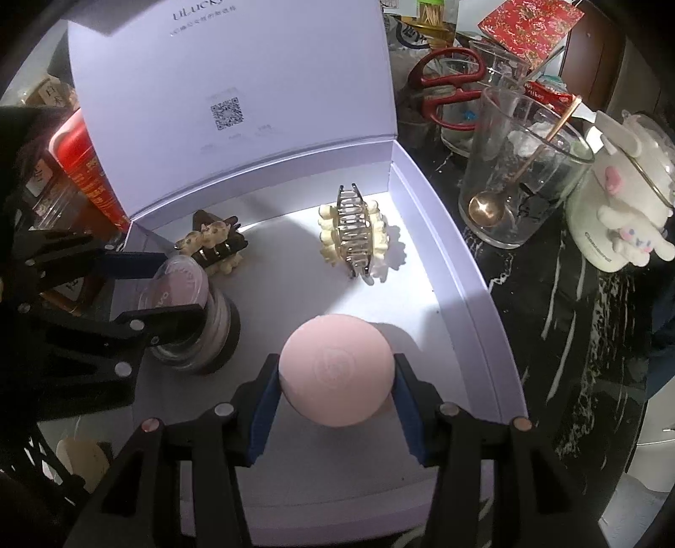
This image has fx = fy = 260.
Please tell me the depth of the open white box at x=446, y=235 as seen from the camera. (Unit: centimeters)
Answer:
approx. 13.8 centimeters
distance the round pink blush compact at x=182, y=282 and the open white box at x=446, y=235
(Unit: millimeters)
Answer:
approx. 165 millimeters
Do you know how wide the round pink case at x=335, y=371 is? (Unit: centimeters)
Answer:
approx. 4.9 centimeters
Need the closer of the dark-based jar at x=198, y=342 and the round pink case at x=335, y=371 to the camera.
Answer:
the round pink case
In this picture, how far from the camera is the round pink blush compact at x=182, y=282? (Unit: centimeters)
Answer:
approx. 14.6 centimeters
